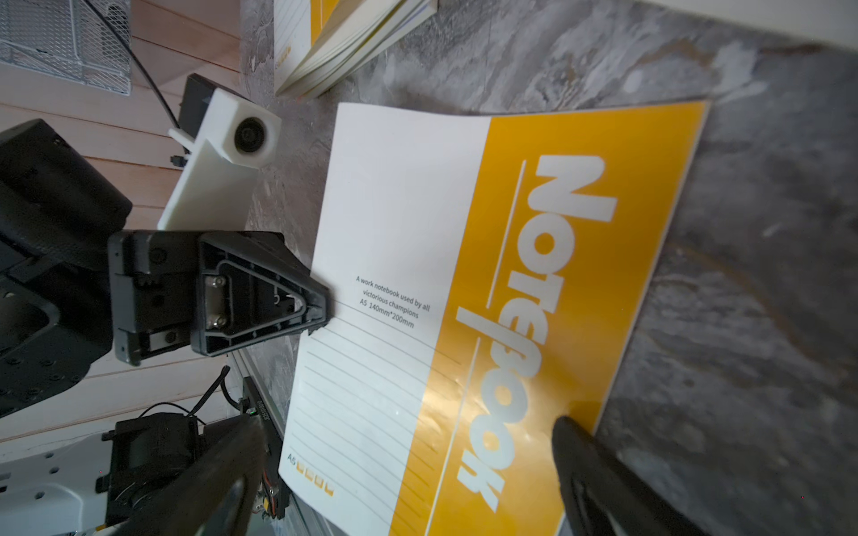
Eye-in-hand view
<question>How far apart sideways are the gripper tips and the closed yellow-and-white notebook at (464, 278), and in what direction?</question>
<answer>0.8 in right.</answer>
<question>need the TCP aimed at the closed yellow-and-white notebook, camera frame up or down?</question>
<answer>Up.</answer>
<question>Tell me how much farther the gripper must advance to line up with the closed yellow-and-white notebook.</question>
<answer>Around 1.8 in.</answer>
